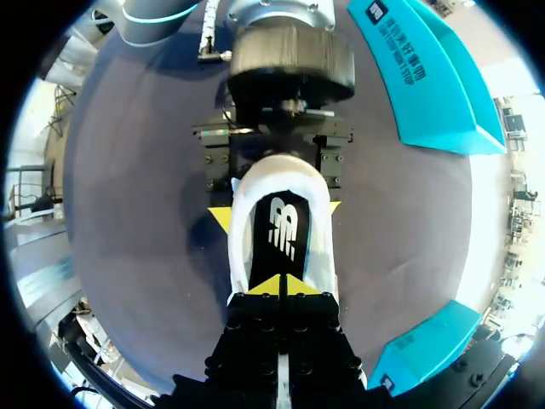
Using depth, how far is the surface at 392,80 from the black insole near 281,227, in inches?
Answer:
11.3
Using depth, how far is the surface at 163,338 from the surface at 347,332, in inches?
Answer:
12.7
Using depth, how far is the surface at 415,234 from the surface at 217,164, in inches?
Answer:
12.2
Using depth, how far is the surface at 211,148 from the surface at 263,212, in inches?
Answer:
3.0
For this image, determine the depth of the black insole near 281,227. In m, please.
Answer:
0.172
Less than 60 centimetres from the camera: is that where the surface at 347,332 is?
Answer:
Yes.
